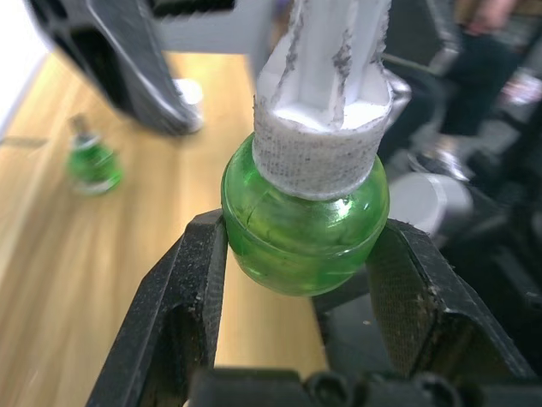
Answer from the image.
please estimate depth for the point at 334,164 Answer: It's 5.8 centimeters away.
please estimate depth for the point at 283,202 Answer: It's 6.7 centimeters away.
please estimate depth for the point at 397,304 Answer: It's 7.3 centimeters away.
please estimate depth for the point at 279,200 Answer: It's 6.8 centimeters away.
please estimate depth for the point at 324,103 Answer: It's 5.6 centimeters away.
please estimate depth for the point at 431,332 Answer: It's 6.2 centimeters away.
